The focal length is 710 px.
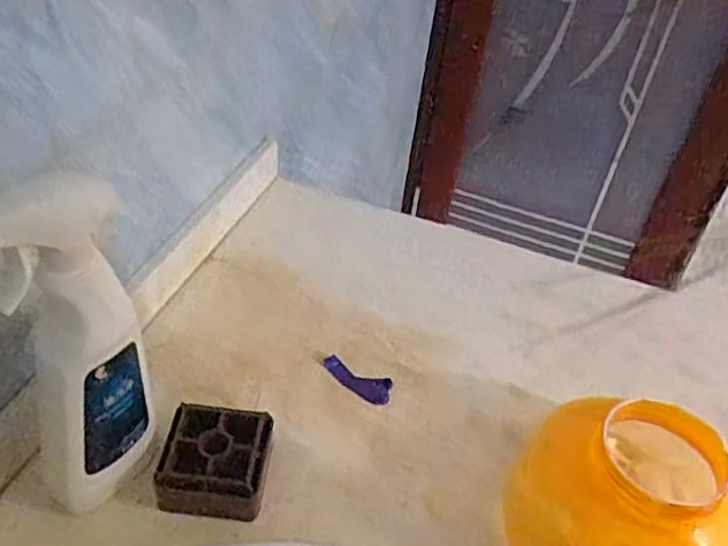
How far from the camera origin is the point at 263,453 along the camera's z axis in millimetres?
543

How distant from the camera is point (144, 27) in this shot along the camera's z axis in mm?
556

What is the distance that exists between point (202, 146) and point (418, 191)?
1214mm

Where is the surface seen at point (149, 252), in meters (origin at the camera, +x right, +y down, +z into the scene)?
(-0.209, -0.020, 0.680)

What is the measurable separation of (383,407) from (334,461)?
7.4 centimetres

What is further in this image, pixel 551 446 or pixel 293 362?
pixel 293 362

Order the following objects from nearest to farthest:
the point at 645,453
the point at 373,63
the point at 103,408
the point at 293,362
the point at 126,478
1. the point at 103,408
2. the point at 126,478
3. the point at 645,453
4. the point at 293,362
5. the point at 373,63

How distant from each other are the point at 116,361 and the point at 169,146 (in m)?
0.247

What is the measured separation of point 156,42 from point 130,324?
0.246 metres

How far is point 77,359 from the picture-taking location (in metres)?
0.444

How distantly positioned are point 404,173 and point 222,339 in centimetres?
122.9

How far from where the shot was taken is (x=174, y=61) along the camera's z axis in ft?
1.992

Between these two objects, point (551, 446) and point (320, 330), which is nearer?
point (551, 446)

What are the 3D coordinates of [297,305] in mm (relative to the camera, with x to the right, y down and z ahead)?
(-69, 34, 735)

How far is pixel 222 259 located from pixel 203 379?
0.178 m

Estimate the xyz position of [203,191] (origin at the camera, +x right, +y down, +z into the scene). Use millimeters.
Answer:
(-174, -88, 759)

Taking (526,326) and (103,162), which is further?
(526,326)

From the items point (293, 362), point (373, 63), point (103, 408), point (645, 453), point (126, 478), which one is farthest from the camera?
point (373, 63)

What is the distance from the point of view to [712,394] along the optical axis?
69.5cm

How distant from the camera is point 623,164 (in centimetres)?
137.7

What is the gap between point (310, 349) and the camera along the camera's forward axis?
0.685 meters

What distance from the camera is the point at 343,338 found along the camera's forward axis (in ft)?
2.270

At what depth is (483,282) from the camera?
76.4 cm
